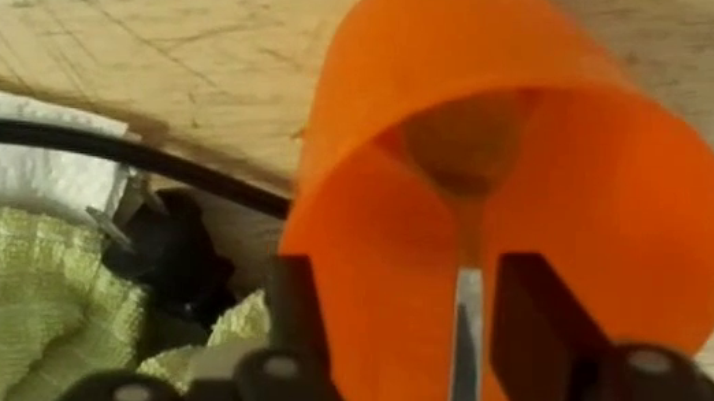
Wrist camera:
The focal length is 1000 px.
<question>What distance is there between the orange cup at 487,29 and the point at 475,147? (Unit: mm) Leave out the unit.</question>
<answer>52</answer>
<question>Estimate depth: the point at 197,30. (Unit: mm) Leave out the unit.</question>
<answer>228</answer>
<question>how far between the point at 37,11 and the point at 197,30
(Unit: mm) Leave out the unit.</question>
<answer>37</answer>
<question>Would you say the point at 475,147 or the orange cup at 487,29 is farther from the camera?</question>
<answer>point at 475,147</answer>
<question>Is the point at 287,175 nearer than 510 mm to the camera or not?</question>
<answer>Yes</answer>
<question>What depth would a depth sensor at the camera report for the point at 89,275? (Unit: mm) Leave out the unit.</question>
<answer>245</answer>
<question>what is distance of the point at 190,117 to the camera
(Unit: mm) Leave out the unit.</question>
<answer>239</answer>
